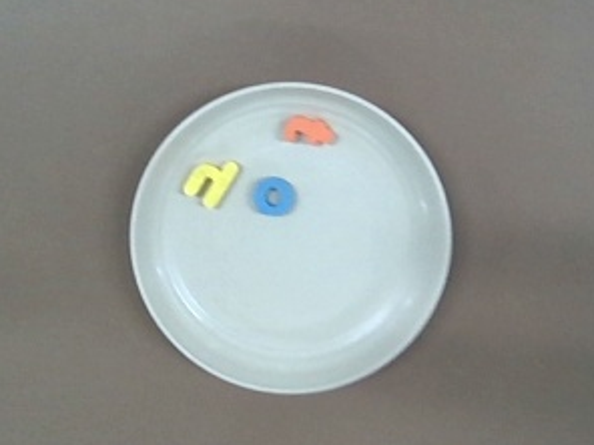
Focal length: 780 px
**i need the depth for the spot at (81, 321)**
52.4 centimetres

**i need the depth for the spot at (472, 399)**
52.5 centimetres

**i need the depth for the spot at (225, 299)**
51.0 centimetres

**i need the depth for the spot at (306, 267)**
50.5 centimetres

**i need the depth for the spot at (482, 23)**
47.6 centimetres

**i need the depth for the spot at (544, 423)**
52.7 centimetres

